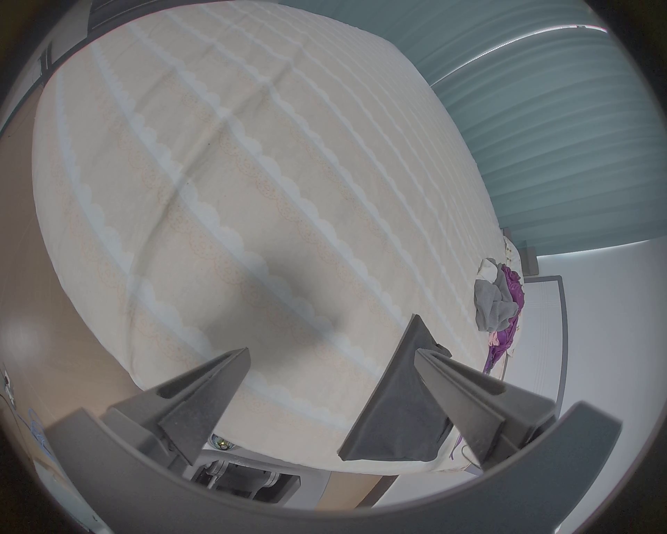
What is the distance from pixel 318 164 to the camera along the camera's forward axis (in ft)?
0.62

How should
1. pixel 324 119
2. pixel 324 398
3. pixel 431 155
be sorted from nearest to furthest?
pixel 324 398 → pixel 324 119 → pixel 431 155

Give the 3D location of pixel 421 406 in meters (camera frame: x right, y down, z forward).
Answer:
(0.149, 0.235, 0.236)

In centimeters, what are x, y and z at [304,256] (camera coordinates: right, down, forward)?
(-2.7, -1.0, 17.0)

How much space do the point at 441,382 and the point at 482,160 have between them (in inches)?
65.60

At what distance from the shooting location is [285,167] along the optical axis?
0.17 meters

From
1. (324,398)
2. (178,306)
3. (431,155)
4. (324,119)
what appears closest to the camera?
(178,306)

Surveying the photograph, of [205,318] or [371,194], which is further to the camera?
[371,194]

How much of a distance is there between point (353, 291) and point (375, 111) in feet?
1.10

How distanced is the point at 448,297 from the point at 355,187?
0.956ft

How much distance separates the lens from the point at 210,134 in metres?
0.12

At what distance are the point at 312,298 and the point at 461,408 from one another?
5.58 inches

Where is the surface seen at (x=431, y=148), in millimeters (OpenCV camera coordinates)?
(266, -319, 392)

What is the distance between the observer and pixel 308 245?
173mm

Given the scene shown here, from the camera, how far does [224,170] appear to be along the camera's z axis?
0.13m

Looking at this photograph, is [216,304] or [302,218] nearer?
[216,304]

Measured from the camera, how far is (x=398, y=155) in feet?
0.94

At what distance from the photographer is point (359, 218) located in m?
0.21

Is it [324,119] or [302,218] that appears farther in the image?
[324,119]

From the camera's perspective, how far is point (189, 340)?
0.11 meters

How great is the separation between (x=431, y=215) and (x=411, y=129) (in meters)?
0.23

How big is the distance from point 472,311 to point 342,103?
1.873ft

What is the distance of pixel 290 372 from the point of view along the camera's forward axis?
148mm
